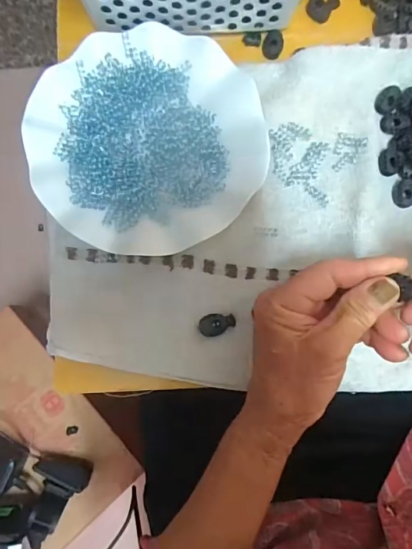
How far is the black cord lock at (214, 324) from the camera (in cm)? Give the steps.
Endpoints: (197, 325), (235, 325)
True size ~ 3.0 cm
Size in the image = 235 - 197 = 38 px
Focal length ~ 410 px
Depth = focal length * true size / size in the image = 410 * 3.0 / 38 = 32.4 cm
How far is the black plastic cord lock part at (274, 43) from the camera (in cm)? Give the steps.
Endpoints: (272, 30), (272, 60)
True size ~ 2.6 cm
Size in the image = 60 - 30 = 30 px
Depth = focal length * true size / size in the image = 410 * 2.6 / 30 = 35.5 cm
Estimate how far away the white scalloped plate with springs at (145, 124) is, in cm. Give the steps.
Endpoints: (21, 138), (268, 138)
True size ~ 19.9 cm
Size in the image = 268 - 21 = 247 px
Depth = focal length * true size / size in the image = 410 * 19.9 / 247 = 33.0 cm
